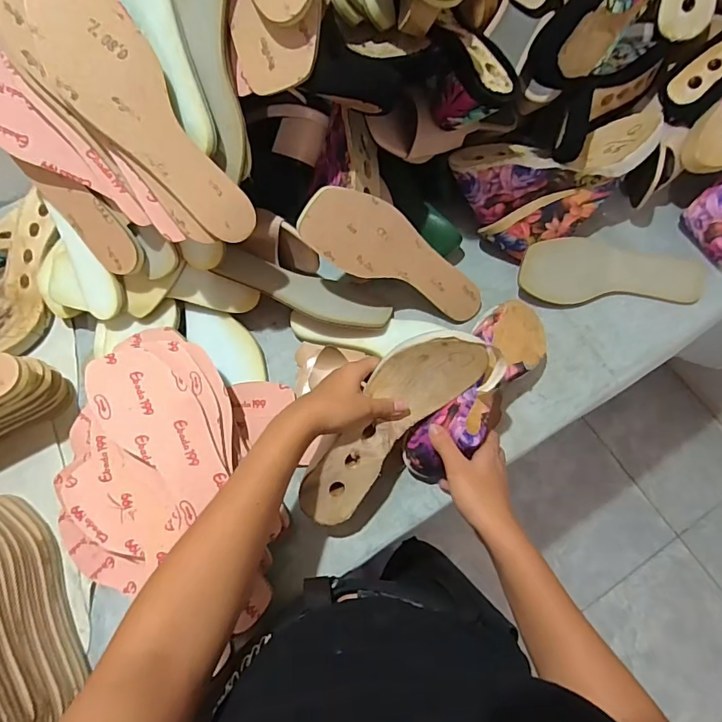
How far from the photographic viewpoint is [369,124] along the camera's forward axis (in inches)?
19.36

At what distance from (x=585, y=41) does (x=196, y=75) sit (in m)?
0.392

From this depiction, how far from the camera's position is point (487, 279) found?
62.3 cm

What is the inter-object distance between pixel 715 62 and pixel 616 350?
0.362 metres

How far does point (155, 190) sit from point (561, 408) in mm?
499

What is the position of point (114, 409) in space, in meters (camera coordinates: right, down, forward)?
(-0.239, 0.047, 0.446)

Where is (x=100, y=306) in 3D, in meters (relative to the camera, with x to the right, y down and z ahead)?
(-0.302, -0.063, 0.534)

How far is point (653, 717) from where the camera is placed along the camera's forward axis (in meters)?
0.324

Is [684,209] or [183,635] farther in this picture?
[684,209]

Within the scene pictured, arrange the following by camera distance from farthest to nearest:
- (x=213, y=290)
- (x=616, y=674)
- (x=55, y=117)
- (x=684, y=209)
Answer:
(x=684, y=209) → (x=213, y=290) → (x=55, y=117) → (x=616, y=674)

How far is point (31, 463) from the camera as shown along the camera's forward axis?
55.0 centimetres

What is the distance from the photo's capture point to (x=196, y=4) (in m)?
0.408

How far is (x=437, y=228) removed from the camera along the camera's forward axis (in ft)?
1.926

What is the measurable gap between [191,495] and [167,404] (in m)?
0.093

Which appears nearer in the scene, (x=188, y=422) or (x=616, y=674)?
(x=616, y=674)

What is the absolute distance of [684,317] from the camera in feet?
1.932

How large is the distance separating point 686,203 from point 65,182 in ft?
2.468

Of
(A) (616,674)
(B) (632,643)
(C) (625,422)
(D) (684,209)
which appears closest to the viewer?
(A) (616,674)

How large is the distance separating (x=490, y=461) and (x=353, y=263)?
256mm

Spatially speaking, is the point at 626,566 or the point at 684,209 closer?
the point at 684,209

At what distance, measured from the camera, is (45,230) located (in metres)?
0.586

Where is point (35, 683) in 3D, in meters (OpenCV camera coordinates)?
(-0.286, 0.283, 0.405)

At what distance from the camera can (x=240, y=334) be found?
57.8 centimetres
